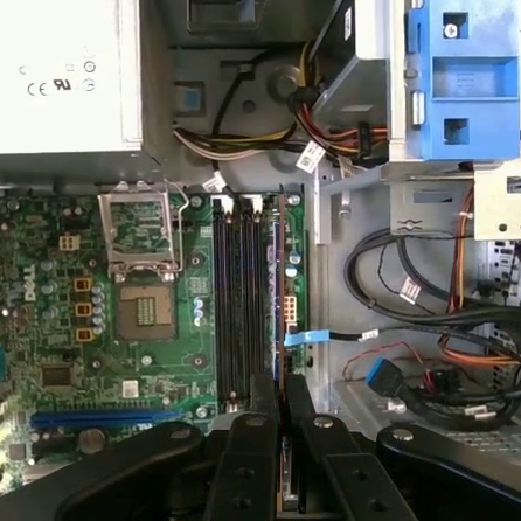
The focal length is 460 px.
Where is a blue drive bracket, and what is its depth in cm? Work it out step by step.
Pixel: (463, 18)
Opposite edges: (406, 60), (517, 59)
Size in pixels = √((517 - 406)² + (60 - 59)²) = 111 px
Actual size ≈ 4.6 cm
Depth = focal length × actual size / size in pixels = 460 × 4.6 / 111 = 19.1 cm
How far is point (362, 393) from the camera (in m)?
0.338
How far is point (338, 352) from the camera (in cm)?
36.5
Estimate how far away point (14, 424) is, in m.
0.342
